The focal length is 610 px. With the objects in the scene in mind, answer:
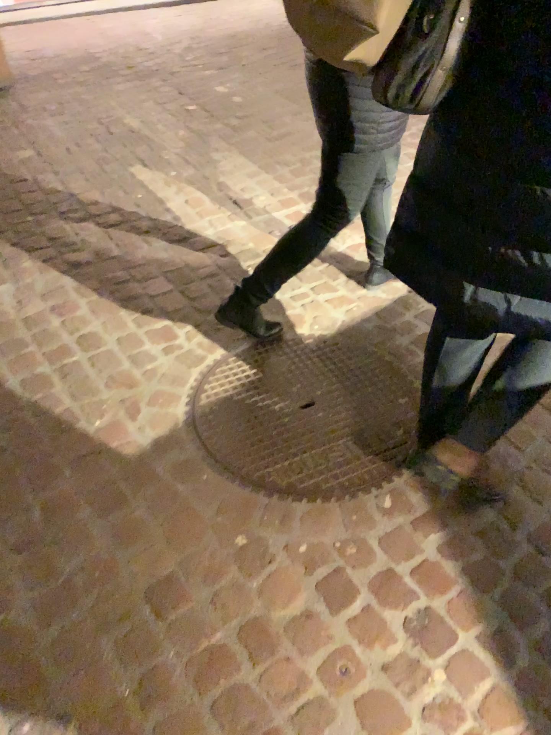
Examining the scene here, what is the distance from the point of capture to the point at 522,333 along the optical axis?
1200 mm

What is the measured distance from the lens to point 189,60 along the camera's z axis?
14.4ft

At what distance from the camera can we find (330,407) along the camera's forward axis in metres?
1.86

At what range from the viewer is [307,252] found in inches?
73.7

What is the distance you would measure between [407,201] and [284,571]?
864 mm

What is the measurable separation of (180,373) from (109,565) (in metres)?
0.70

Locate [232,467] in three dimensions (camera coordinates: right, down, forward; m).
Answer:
(-0.11, 0.29, 1.67)

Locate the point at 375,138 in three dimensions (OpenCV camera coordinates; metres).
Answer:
(0.27, -0.59, 1.62)

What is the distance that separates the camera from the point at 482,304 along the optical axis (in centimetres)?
117

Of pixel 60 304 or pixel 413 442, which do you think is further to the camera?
pixel 60 304

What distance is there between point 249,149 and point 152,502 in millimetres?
2328

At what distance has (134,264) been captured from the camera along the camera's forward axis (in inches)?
96.3

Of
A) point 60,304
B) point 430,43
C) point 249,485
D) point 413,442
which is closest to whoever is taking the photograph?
point 430,43

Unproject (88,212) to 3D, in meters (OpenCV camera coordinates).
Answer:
(-0.83, -0.66, 2.73)

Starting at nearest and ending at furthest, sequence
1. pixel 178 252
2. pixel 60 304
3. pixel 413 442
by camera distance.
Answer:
pixel 413 442, pixel 60 304, pixel 178 252

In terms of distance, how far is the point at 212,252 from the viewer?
2.56 m

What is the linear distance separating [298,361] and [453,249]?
94 cm

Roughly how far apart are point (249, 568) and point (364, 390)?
2.34 ft

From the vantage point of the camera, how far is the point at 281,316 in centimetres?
222

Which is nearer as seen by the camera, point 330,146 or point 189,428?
point 330,146

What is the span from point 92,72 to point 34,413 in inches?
123

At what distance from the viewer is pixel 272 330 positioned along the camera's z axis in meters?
2.15

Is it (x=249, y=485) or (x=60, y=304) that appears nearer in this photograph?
(x=249, y=485)
